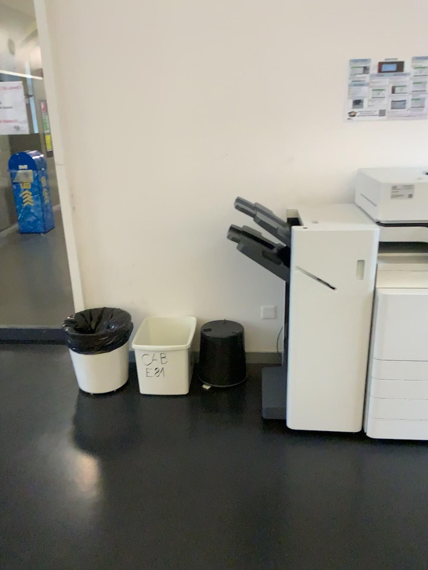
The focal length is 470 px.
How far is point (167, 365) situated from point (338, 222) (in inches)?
46.6

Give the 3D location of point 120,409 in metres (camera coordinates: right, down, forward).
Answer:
(-0.49, 0.69, 2.50)

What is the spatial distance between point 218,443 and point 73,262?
136 cm

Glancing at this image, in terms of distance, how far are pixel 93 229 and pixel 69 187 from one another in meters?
0.27

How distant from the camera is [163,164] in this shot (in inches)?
102

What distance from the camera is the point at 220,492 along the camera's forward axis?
6.32 ft

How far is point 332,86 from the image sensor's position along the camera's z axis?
2.40 metres

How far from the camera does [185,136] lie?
100 inches

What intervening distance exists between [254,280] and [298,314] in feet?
2.50

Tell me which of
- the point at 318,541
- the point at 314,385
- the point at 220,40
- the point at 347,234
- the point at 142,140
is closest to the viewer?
the point at 318,541

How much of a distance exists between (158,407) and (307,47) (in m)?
1.99

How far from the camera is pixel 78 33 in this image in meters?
2.41

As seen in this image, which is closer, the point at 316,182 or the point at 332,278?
the point at 332,278

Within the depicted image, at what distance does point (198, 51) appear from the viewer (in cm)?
239

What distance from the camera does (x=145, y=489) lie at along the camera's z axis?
1.95 m

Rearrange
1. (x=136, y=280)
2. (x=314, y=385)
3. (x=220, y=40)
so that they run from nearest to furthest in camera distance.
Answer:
(x=314, y=385) < (x=220, y=40) < (x=136, y=280)

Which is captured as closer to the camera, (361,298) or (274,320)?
(361,298)

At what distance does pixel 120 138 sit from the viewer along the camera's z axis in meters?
2.57

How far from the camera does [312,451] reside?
214 cm

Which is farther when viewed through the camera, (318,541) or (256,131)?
(256,131)

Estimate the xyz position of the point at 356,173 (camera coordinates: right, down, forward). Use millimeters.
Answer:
(699, -512, 2311)

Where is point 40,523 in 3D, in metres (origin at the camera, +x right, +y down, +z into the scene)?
(-0.66, 0.93, 1.81)

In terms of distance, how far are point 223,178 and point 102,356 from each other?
1169mm
